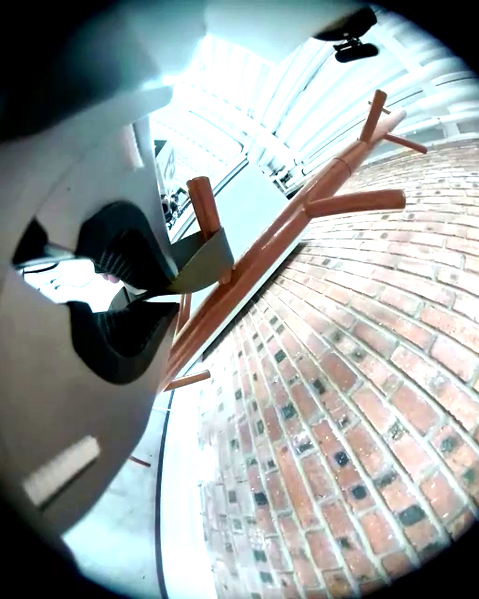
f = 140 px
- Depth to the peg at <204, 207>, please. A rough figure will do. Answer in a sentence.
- From the viewpoint of this photo, the peg at <204, 207> is 100 millimetres away.
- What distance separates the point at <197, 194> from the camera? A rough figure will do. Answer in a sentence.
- The point at <197, 194> is at a depth of 95 millimetres.
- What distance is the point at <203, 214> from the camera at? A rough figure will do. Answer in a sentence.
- Relative to the camera, the point at <203, 214> sits at a depth of 103 millimetres.
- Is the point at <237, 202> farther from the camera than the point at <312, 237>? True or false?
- false
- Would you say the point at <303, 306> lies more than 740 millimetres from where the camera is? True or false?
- false
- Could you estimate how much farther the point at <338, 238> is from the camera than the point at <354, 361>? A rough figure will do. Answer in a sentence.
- Seen from the camera, the point at <338, 238> lies further off than the point at <354, 361> by about 301 millimetres.
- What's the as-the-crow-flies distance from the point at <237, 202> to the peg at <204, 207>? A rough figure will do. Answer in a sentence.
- The distance separating the point at <237, 202> and the peg at <204, 207> is roughly 621 millimetres.
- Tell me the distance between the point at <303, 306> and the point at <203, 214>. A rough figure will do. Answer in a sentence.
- The point at <303, 306> and the point at <203, 214> sit about 497 millimetres from each other.
